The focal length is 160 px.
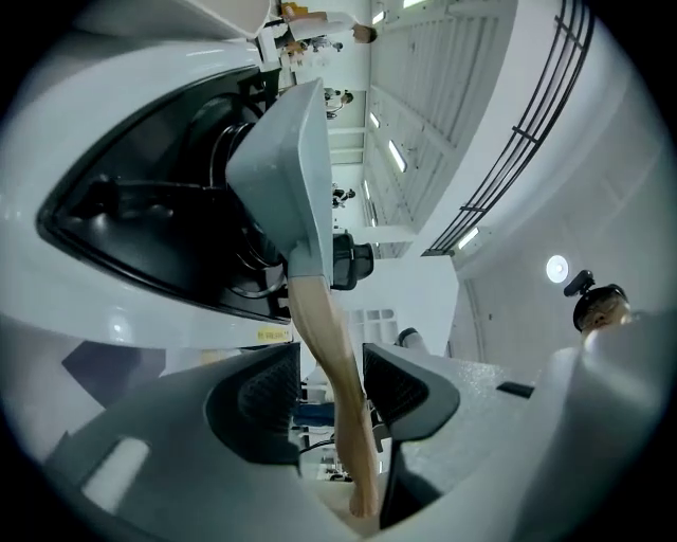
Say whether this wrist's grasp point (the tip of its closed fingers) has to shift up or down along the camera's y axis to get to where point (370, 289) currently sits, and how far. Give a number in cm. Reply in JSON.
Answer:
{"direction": "down", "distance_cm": 40.6}

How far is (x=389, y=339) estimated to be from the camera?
273.9 centimetres

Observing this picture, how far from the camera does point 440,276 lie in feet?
11.144

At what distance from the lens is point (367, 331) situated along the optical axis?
9.153 ft

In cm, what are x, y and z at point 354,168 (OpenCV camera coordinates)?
(64.2, -354.4, 519.0)

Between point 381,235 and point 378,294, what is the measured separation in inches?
47.77

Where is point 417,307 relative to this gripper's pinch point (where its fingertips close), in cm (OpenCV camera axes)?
(169.1, 79.9, 300.8)

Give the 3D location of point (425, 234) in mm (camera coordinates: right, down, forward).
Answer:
(1627, -604, 2679)

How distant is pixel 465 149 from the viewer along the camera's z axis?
1205mm

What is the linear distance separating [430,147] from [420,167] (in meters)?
0.491

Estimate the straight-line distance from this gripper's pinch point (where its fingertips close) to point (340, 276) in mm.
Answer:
1098

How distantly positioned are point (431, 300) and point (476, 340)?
12.760 ft

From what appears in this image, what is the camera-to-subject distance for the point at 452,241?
3.269 m

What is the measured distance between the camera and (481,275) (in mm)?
4546

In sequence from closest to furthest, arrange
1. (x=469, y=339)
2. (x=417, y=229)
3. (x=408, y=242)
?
(x=417, y=229)
(x=408, y=242)
(x=469, y=339)

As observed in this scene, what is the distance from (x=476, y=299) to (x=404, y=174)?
17.155 ft

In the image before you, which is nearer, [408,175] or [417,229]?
[417,229]

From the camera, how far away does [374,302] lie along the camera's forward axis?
3.130 meters

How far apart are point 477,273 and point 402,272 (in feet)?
12.764

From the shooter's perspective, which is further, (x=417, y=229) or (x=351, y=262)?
(x=417, y=229)

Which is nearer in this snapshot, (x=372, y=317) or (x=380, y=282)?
(x=372, y=317)

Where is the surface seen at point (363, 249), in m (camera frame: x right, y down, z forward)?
(0.209, -0.143, 1.248)

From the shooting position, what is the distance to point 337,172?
5.207m

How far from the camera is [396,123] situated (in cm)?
302.5

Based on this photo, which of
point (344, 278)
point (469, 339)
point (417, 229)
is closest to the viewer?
point (344, 278)

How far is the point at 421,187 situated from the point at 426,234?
97.9 cm
